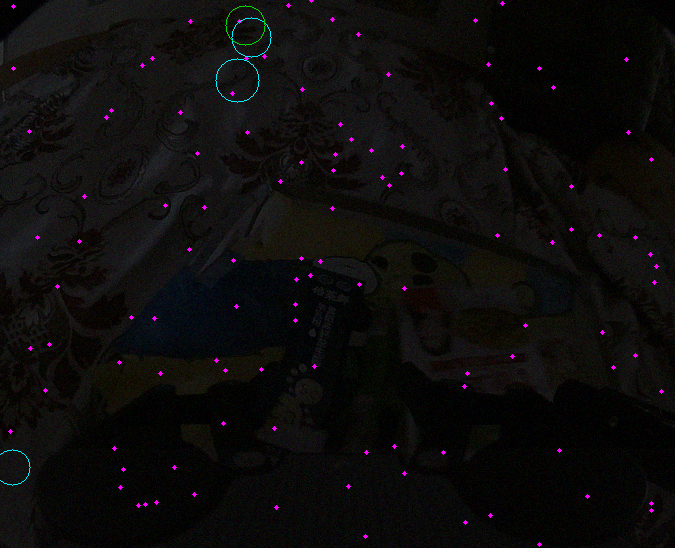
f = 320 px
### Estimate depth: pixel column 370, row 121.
37.6cm

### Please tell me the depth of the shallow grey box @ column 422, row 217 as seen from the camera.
28.4cm

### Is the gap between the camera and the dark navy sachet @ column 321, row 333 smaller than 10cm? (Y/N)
N

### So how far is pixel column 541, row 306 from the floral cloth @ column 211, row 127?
41.1cm

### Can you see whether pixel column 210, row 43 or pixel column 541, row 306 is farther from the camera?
pixel column 210, row 43

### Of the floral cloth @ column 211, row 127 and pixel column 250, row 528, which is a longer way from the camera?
the floral cloth @ column 211, row 127

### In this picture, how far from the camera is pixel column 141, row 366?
14.4cm

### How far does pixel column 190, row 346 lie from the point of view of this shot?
18.1cm

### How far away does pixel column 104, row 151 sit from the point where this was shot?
25.6cm

